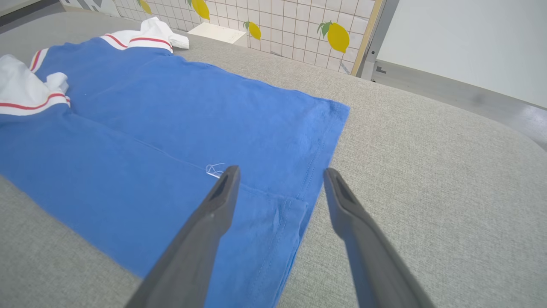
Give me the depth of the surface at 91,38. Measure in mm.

About 347 mm.

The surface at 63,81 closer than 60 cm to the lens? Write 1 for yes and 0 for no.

1

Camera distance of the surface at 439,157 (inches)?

About 9.2 in.

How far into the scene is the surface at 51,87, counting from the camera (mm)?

About 255 mm.

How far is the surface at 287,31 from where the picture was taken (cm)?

About 80.6 cm.

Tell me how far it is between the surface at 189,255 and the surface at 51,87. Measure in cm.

About 34.2 cm.

